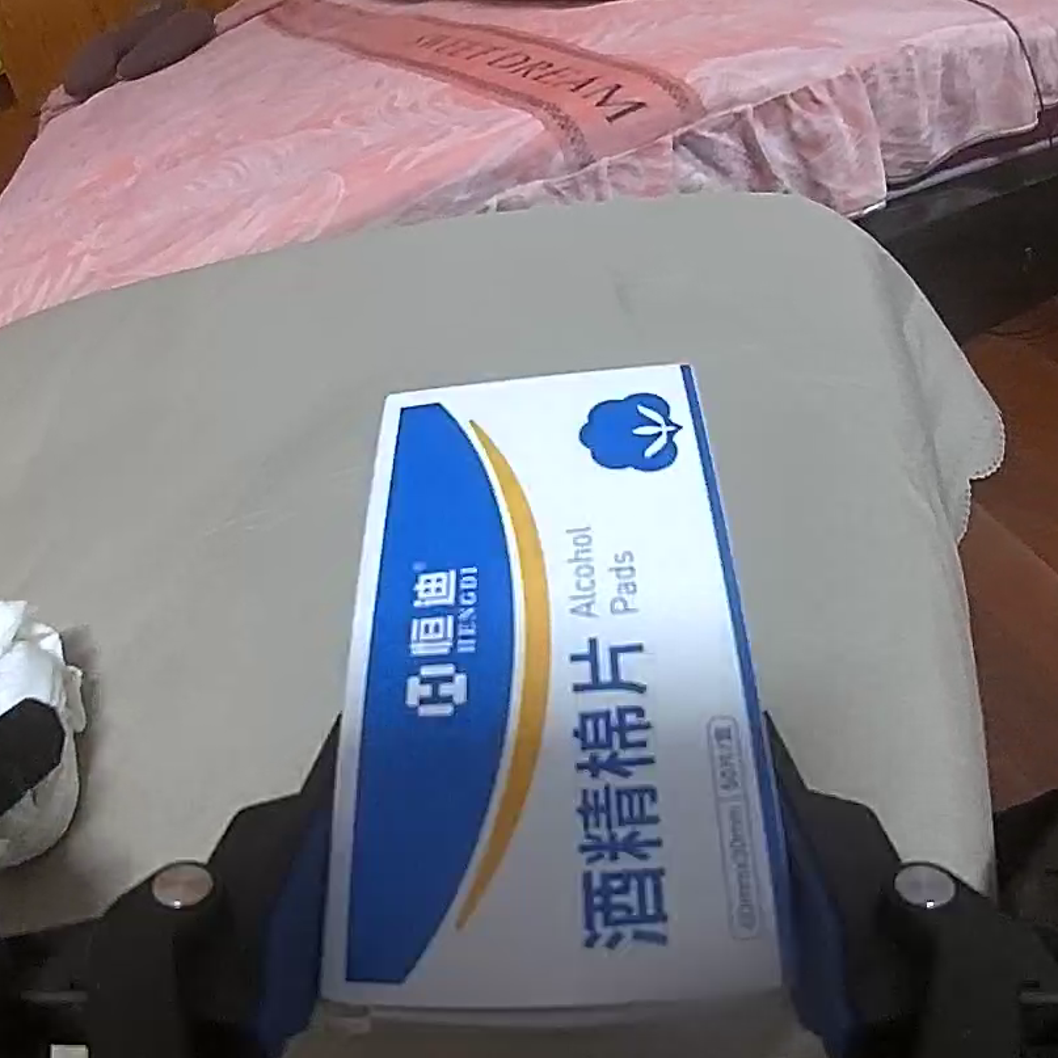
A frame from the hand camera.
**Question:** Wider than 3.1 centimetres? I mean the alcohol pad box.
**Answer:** Yes.

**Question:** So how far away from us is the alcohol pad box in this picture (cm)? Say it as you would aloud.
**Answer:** Ten centimetres.

